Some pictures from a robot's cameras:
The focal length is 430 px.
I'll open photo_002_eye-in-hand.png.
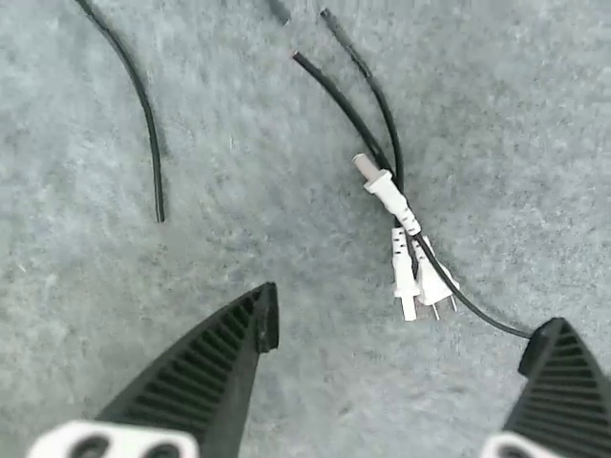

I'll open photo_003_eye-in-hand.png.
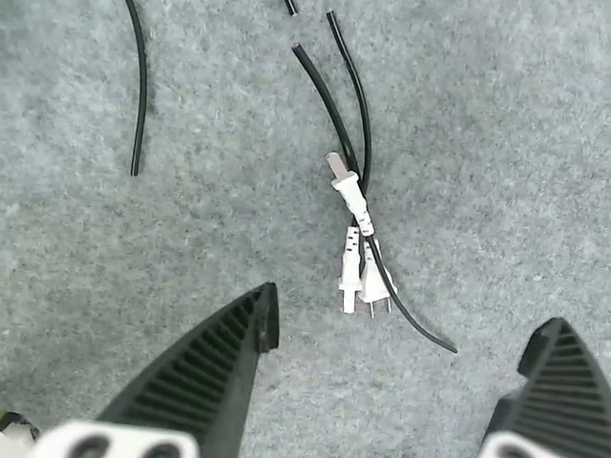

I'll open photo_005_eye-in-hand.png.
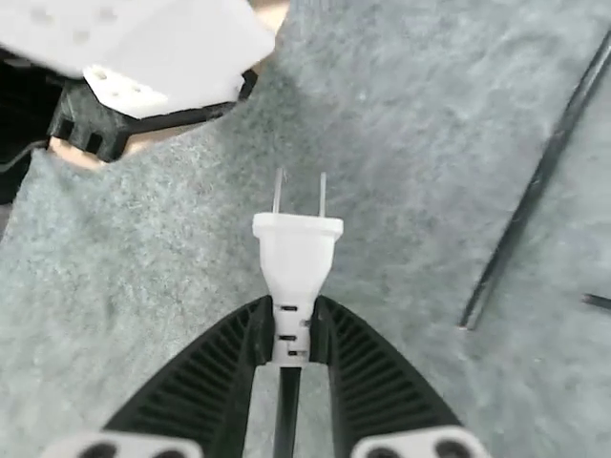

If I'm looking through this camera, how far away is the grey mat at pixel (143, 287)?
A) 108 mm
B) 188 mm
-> B
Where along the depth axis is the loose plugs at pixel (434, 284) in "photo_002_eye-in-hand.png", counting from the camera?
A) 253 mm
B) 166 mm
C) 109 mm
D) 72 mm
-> A
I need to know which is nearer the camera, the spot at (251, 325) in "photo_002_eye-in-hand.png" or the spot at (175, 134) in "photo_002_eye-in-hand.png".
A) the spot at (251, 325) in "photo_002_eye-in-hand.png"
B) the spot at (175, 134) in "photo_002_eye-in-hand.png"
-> A
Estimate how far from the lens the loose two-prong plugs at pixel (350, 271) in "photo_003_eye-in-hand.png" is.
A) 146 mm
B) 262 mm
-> B
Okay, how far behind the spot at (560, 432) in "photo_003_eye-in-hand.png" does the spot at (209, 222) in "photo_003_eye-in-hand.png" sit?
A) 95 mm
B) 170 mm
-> B
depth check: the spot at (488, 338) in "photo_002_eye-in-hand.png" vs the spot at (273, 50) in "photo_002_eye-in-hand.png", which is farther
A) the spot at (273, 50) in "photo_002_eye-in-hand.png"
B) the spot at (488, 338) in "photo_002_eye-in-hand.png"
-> B
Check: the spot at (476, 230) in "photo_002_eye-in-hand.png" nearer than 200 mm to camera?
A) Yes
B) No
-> B
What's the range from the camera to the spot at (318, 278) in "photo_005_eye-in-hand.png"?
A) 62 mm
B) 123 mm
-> B
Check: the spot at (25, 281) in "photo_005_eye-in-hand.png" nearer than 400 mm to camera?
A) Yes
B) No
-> A
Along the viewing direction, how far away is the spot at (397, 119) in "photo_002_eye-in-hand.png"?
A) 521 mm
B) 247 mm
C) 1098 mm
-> B
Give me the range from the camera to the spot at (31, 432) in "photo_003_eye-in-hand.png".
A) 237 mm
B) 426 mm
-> A
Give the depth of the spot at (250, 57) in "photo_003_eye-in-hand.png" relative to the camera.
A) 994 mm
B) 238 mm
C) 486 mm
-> B
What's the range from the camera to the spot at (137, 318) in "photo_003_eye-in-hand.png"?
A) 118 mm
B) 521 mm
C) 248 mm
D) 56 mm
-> C
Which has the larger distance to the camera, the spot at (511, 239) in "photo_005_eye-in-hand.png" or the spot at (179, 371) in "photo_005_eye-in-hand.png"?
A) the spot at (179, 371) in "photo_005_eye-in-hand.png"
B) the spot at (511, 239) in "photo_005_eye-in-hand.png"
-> B
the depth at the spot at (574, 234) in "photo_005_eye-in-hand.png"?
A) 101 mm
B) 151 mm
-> B
